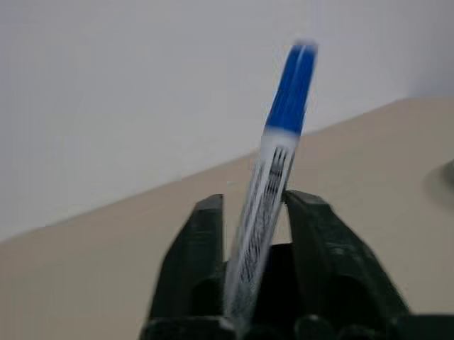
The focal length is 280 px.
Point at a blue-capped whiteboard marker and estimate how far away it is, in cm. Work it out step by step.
Position in the image: (246, 263)
Opposite edges: (251, 181), (283, 190)
Apparent size = √((283 - 251)² + (190 - 181)²) = 33 px
True size ≈ 1.2 cm
Distance from the camera = focal length × true size / apparent size = 280 × 1.2 / 33 = 10.2 cm
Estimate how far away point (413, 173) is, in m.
0.410
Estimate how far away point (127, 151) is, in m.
0.560
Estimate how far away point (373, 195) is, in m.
0.386
